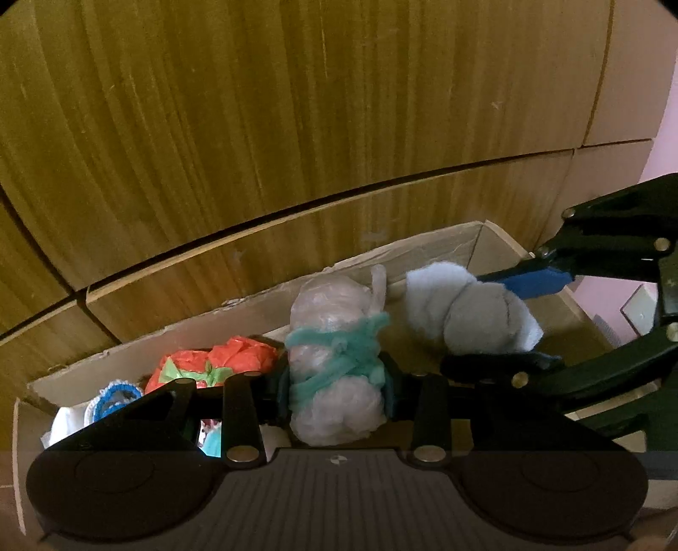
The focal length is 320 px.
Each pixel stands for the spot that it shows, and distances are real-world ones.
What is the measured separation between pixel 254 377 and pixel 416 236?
0.488ft

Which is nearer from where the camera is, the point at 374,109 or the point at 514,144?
the point at 374,109

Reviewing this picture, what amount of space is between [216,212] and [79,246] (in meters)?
0.065

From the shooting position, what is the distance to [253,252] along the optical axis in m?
0.155

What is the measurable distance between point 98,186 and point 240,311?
0.104 metres

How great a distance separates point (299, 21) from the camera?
8.2 centimetres

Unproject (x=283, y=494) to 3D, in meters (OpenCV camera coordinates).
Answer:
(-0.010, 0.037, 0.047)

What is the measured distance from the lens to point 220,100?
0.303 ft

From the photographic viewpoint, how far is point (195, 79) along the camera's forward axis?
8.2 cm

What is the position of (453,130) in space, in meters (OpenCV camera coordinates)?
(0.063, -0.088, 0.156)

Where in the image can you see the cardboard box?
[432, 249]

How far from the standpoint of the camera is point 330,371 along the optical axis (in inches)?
4.47

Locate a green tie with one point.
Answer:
(221, 372)

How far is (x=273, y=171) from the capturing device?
4.96 inches

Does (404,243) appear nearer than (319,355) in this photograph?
No

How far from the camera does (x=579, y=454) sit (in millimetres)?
47

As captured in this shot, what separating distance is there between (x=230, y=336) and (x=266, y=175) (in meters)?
0.099

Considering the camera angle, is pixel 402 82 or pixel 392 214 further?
pixel 392 214

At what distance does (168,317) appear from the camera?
0.155 meters

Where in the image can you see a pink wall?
[666,127]
